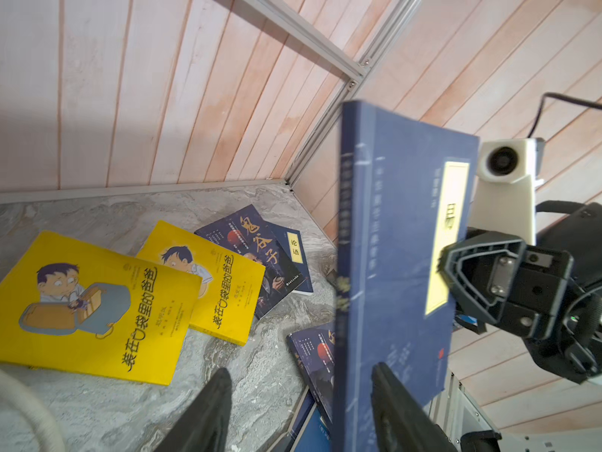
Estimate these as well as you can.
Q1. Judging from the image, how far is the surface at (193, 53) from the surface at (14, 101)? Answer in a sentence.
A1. The surface at (193, 53) and the surface at (14, 101) sit about 23.7 cm from each other.

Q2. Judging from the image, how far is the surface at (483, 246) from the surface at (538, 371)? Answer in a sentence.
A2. The surface at (483, 246) and the surface at (538, 371) sit about 69.3 cm from each other.

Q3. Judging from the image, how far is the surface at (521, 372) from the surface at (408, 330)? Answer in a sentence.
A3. The surface at (521, 372) and the surface at (408, 330) sit about 73.9 cm from each other.

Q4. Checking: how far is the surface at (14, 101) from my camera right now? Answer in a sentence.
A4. The scene depth at the surface at (14, 101) is 31.5 cm.

